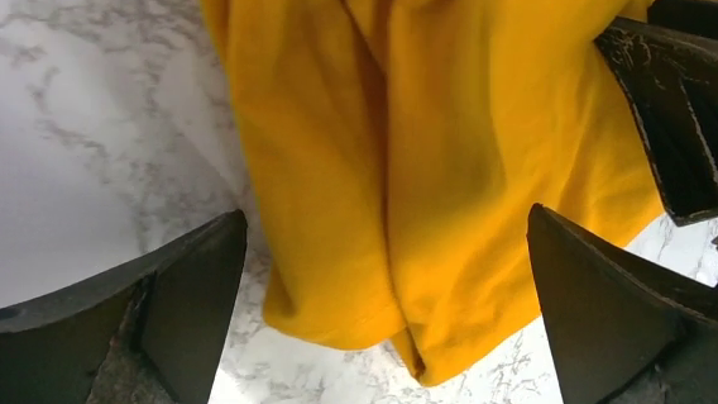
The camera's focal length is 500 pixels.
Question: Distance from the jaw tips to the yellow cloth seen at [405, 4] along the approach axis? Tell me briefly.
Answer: About 0.014 m along the axis.

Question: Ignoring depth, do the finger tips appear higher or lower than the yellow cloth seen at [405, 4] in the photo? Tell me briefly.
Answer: In the photo, the finger tips appear lower than the yellow cloth seen at [405, 4].

